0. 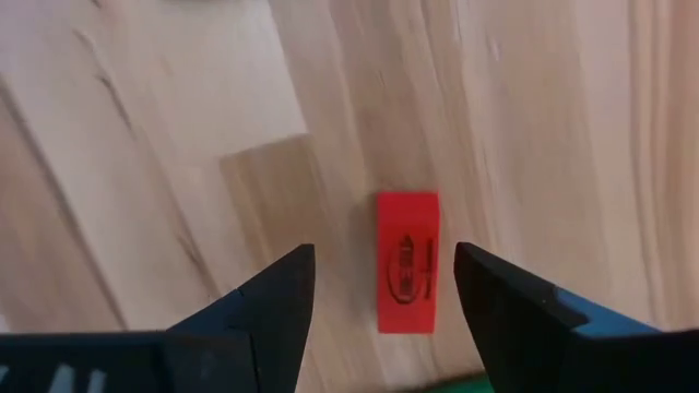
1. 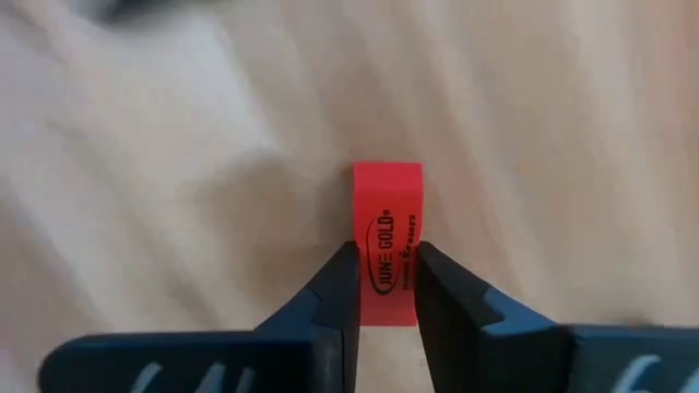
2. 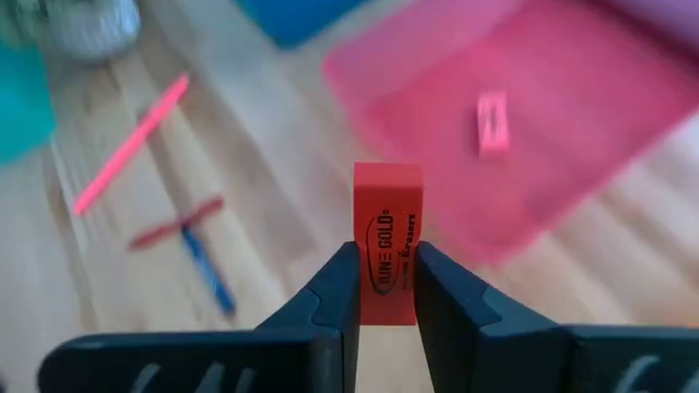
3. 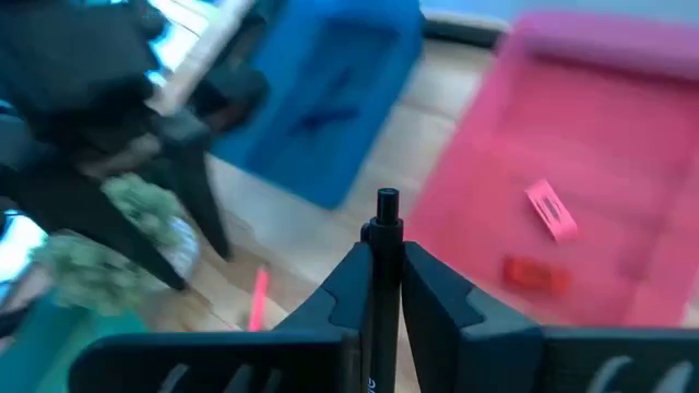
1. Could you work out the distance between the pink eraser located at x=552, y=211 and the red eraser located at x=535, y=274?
5.8 centimeters
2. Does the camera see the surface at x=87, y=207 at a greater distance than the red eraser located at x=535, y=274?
no
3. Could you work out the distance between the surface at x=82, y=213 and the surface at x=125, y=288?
20.6 centimeters
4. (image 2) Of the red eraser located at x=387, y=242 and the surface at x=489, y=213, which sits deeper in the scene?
the surface at x=489, y=213
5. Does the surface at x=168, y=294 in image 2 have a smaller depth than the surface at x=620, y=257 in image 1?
no
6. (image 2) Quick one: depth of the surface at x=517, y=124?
28.3 centimeters
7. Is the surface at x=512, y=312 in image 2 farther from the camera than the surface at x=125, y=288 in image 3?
no
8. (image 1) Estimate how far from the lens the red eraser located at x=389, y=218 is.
9.7 centimeters
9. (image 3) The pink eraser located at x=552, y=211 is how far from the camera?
31.2 centimeters
